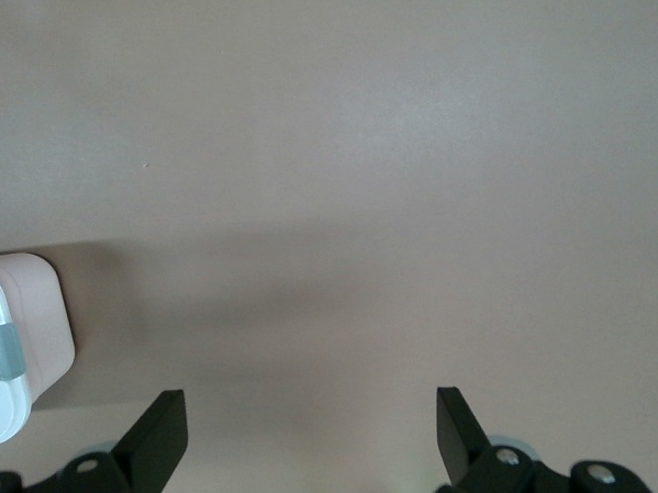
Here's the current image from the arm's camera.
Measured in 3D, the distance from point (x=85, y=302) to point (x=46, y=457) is 11.2 inches.
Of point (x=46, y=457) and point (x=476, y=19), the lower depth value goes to point (x=476, y=19).
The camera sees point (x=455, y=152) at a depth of 22.7 inches.
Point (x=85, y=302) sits 25.6 inches from the camera.
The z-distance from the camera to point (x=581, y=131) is 22.1 inches.
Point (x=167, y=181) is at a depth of 23.9 inches.
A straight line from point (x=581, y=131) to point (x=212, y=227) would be 20.8 inches long.
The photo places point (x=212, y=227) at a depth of 24.3 inches.
